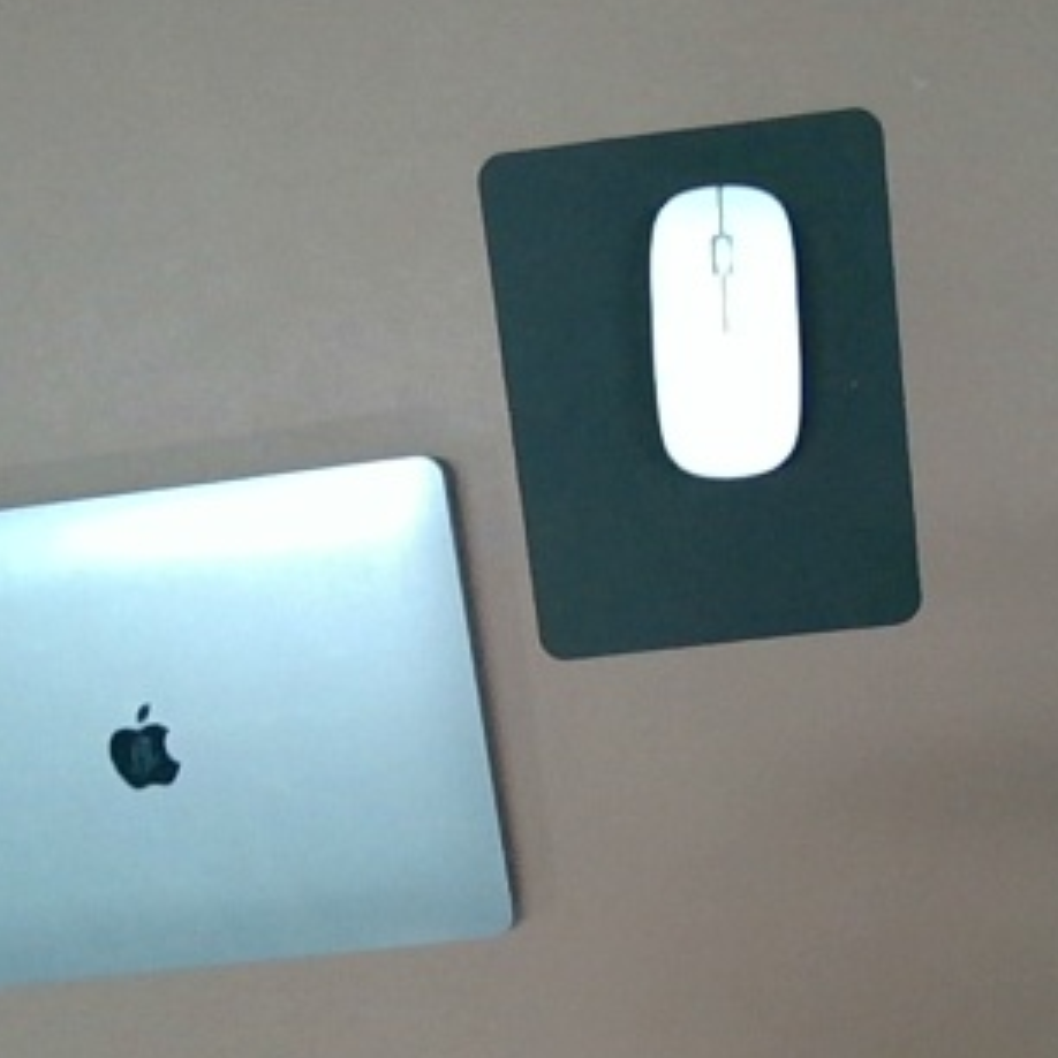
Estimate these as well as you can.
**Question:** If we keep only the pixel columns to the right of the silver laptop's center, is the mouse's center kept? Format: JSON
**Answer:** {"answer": "yes"}

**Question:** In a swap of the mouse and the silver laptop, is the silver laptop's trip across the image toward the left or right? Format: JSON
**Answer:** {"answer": "right"}

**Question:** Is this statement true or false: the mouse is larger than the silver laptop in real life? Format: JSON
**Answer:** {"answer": "false"}

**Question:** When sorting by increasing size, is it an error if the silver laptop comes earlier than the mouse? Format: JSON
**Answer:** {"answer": "yes"}

